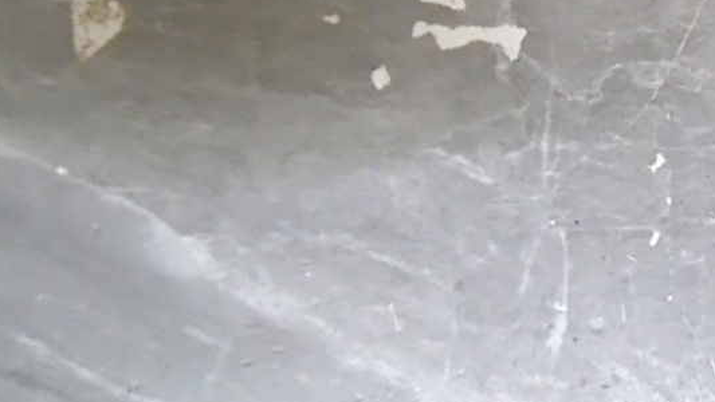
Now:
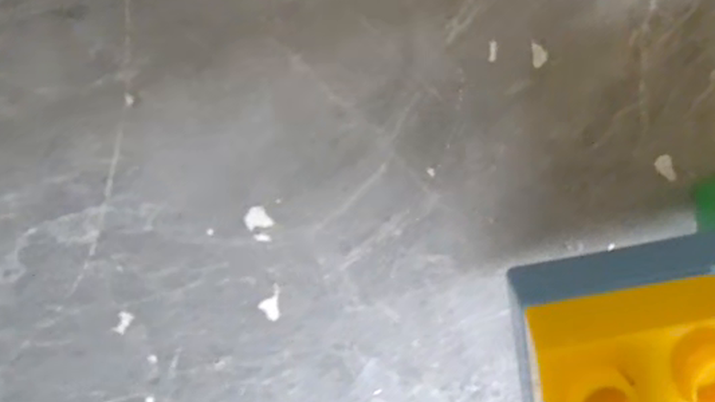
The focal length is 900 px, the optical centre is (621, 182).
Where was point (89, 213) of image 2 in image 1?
[660, 64]
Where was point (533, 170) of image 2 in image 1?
out of view
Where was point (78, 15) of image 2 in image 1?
out of view
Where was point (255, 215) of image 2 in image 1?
out of view
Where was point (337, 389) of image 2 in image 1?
out of view
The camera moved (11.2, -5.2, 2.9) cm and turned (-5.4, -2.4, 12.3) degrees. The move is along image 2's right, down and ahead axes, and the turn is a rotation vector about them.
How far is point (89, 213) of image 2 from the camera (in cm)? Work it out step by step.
In image 1: (660, 64)
Lens distortion: small, but non-square pixels can throw off triangulation
Depth by eye ≈ 17.2 cm
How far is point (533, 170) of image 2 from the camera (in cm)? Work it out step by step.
In image 1: out of view, so can't triangulate
Depth by eye ≈ 19.4 cm
